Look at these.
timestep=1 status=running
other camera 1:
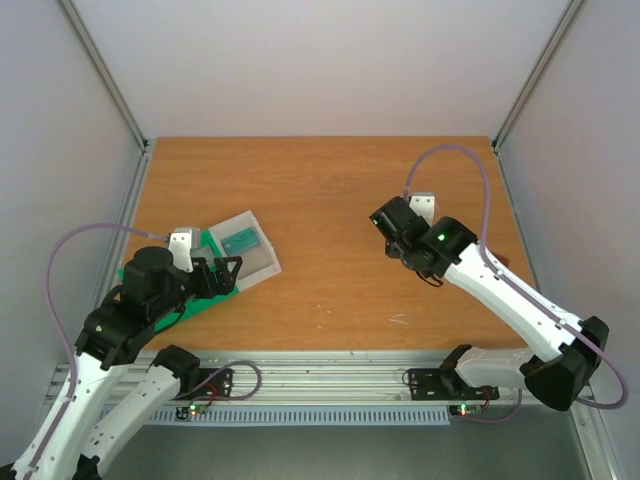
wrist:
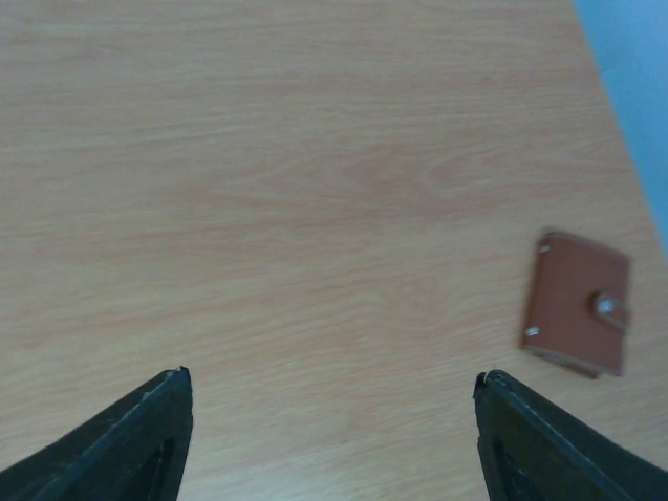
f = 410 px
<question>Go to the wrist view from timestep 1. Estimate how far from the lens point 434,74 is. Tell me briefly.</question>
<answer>The distance between the lens and point 434,74 is 39.9 cm.</answer>
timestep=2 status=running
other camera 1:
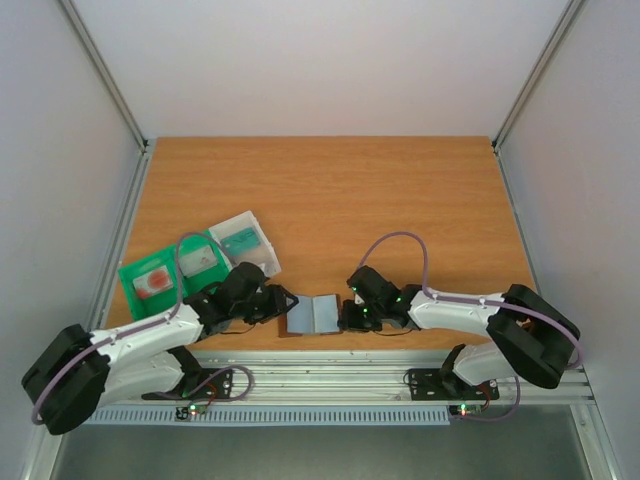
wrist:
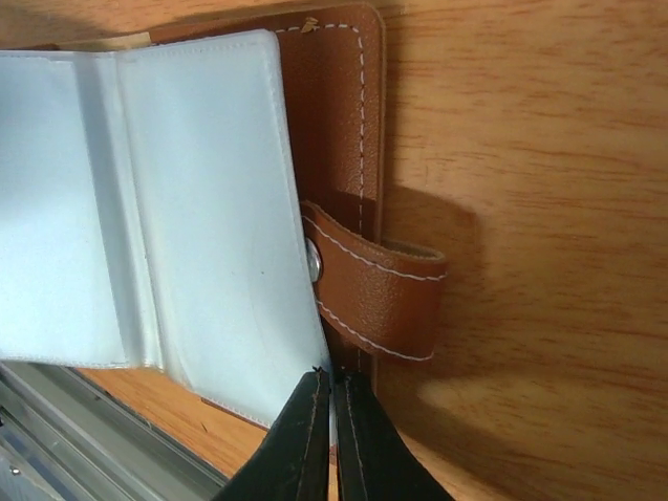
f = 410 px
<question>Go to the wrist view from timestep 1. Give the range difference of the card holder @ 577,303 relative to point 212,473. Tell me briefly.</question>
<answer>Measured from the camera, the card holder @ 577,303 sits behind point 212,473 by 5.9 cm.</answer>
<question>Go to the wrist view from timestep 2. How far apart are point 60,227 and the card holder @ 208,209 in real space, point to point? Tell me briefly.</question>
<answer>The straight-line distance between point 60,227 and the card holder @ 208,209 is 6.3 cm.</answer>
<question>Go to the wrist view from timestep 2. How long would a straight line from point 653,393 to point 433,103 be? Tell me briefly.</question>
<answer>In the real scene, point 653,393 and point 433,103 are separated by 5.9 cm, point to point.</answer>
